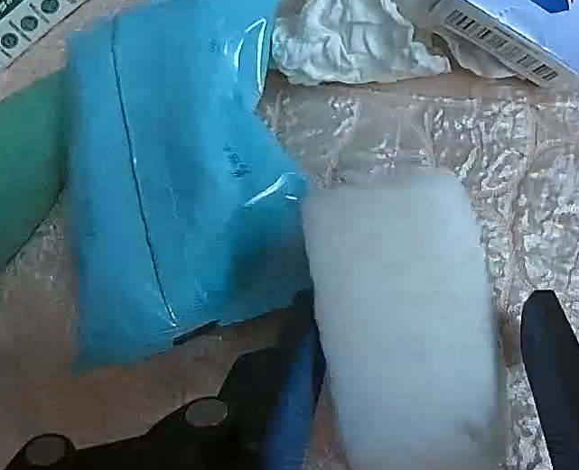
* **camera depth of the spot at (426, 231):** 0.10 m
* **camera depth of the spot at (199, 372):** 0.16 m
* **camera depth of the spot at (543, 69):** 0.14 m
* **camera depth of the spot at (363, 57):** 0.16 m
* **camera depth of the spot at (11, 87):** 0.30 m
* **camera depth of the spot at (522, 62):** 0.14 m
